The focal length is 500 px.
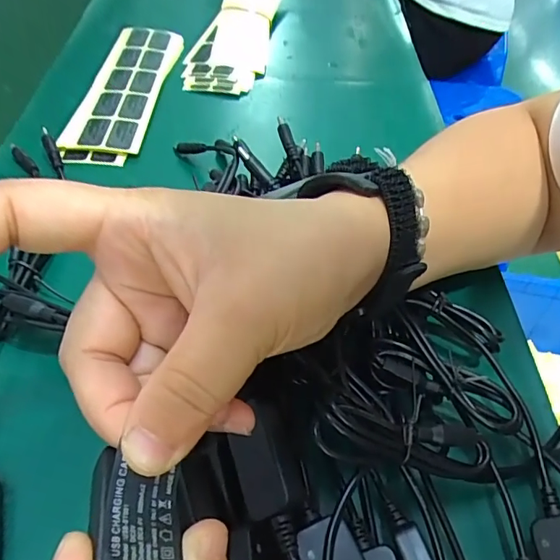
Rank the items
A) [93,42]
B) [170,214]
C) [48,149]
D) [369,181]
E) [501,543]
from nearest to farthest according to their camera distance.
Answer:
[170,214] < [369,181] < [501,543] < [48,149] < [93,42]

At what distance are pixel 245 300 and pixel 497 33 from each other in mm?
1199

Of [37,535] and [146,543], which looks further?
[37,535]

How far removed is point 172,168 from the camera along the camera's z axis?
391mm

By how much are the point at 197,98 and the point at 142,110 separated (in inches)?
2.21

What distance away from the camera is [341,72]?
0.481 m

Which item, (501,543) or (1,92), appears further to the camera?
(1,92)

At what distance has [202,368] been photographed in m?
0.132

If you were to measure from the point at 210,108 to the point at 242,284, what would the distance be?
0.341 m

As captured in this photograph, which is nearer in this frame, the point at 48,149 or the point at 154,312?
the point at 154,312

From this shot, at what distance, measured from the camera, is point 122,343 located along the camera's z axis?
0.156 meters

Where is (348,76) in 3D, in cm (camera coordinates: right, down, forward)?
(6.6, -19.3, 48.3)

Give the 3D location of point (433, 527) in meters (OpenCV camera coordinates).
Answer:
(0.061, 0.098, 0.190)

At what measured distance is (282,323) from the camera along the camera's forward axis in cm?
14.0

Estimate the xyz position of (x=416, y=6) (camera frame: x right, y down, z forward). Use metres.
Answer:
(0.275, -0.549, 1.020)

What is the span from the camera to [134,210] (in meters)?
0.143

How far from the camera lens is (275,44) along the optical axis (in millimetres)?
538

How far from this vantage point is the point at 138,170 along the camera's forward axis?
38.4 cm

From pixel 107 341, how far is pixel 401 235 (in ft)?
0.359

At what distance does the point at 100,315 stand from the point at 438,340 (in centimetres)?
19.0

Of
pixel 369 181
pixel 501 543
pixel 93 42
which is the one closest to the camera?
pixel 369 181

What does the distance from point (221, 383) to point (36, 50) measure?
449mm

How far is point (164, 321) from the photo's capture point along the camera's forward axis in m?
0.163
